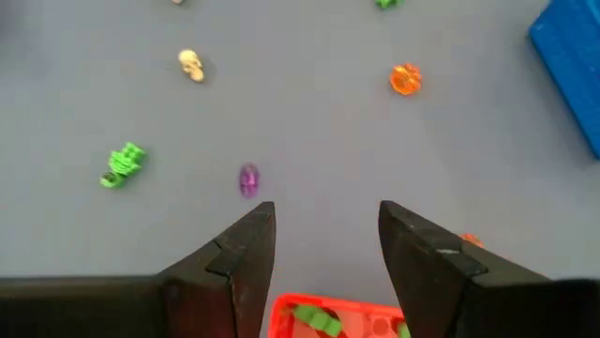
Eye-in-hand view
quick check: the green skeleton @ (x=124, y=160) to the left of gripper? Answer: Yes
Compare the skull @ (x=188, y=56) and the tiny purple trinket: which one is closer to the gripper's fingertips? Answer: The tiny purple trinket
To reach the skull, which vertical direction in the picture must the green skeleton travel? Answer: Up
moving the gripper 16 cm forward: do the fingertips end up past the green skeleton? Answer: Yes
